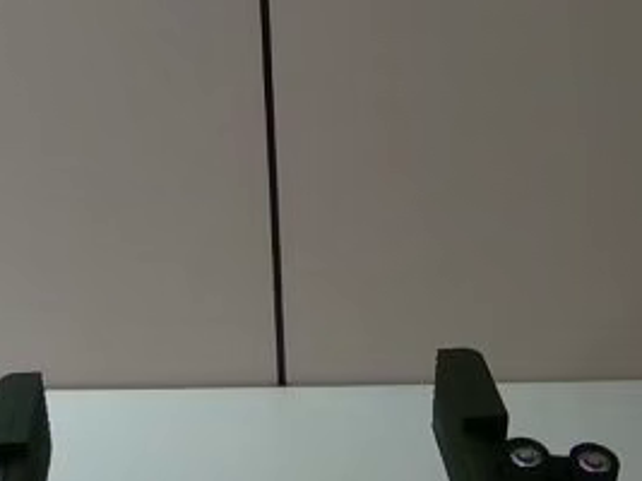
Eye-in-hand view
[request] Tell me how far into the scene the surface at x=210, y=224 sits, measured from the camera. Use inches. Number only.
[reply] 19.3
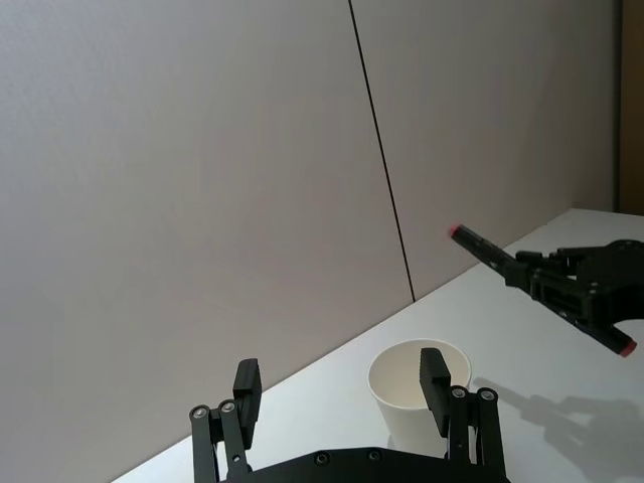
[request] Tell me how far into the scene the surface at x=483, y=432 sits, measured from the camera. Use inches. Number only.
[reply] 5.6
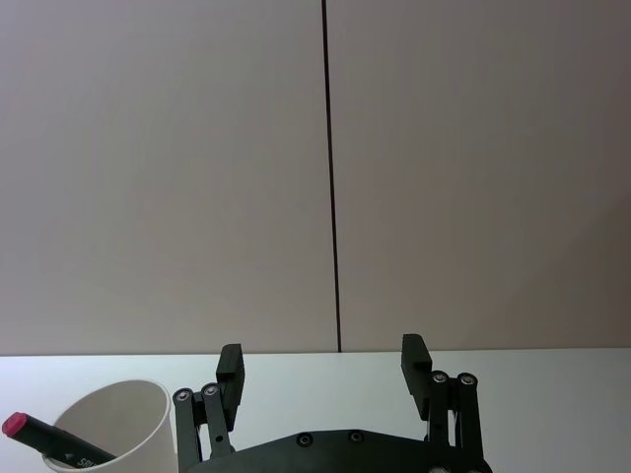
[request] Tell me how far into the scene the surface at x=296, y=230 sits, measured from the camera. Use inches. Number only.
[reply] 18.3
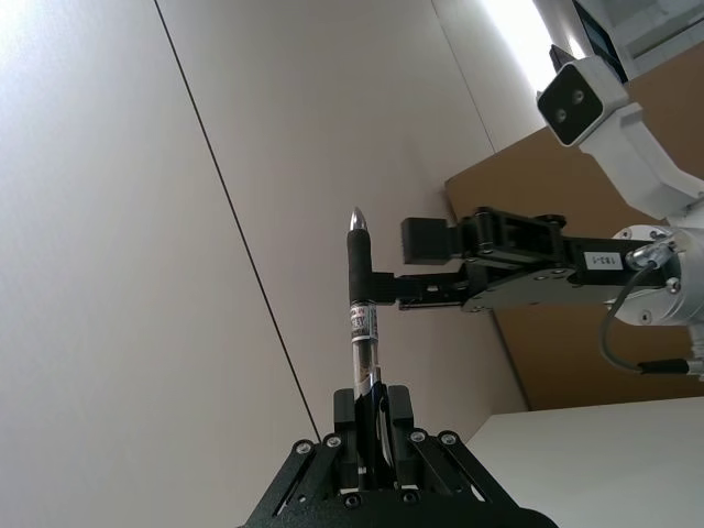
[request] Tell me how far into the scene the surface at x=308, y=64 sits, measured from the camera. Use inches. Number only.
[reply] 32.3
